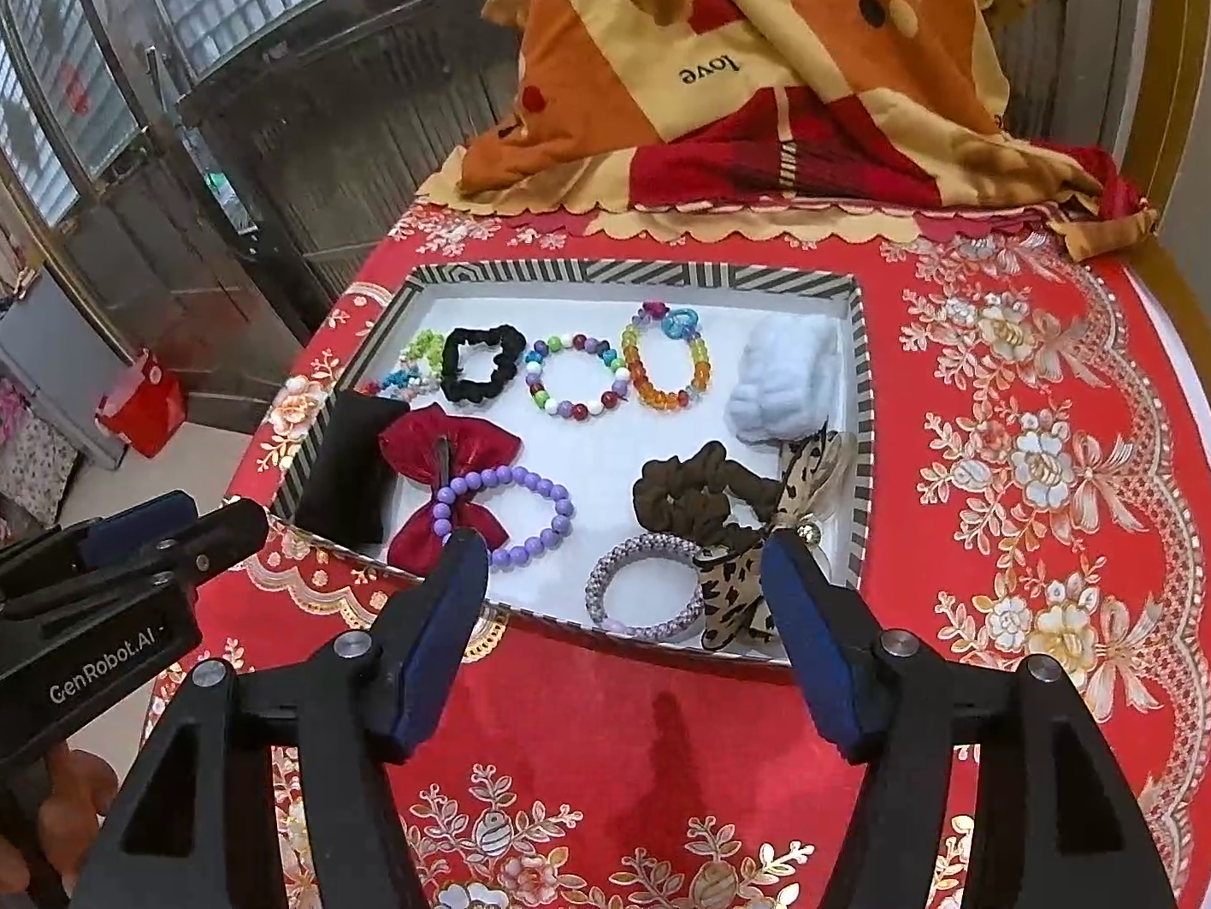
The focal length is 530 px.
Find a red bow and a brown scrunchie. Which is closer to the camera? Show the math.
Red bow: pixel (481, 443), depth ~ 29.9 cm
Brown scrunchie: pixel (680, 497), depth ~ 25.4 cm
Comparison: 25.4 < 29.9
Closer to the camera: brown scrunchie
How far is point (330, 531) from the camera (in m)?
0.263
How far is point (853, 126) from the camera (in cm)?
39.3
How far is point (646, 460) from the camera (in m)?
0.288
